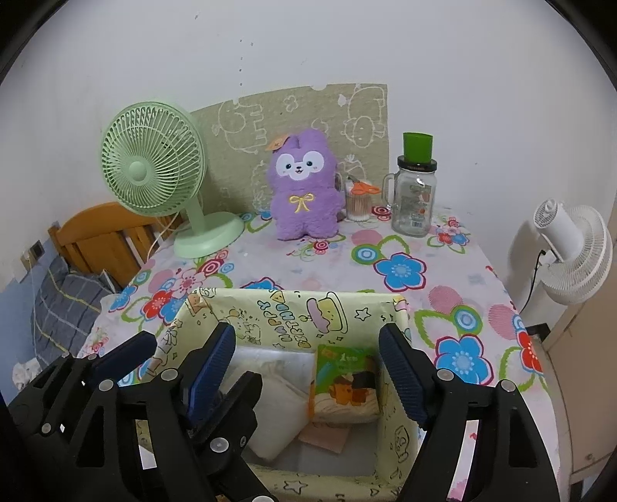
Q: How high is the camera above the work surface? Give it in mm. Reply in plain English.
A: The lens's height over the work surface is 238 mm.
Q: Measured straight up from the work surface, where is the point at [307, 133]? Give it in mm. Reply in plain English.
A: Relative to the work surface, the height of the point at [307, 133] is 179 mm.
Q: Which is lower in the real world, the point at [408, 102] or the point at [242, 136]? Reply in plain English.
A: The one that's lower is the point at [242, 136].
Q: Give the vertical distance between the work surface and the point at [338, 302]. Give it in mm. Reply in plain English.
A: Relative to the work surface, the height of the point at [338, 302] is 93 mm.
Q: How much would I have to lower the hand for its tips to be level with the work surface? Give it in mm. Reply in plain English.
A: The fingertips are 130 mm off the work surface.
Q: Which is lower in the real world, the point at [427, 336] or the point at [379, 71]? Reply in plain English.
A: The one that's lower is the point at [427, 336].
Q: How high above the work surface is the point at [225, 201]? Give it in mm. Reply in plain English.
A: Measured up from the work surface, the point at [225, 201] is at 38 mm.
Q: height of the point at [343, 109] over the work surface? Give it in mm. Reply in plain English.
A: The point at [343, 109] is 225 mm above the work surface.
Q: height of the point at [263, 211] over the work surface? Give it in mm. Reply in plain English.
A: Measured up from the work surface, the point at [263, 211] is at 0 mm.
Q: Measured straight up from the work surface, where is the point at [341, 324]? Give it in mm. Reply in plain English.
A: Relative to the work surface, the height of the point at [341, 324] is 69 mm.
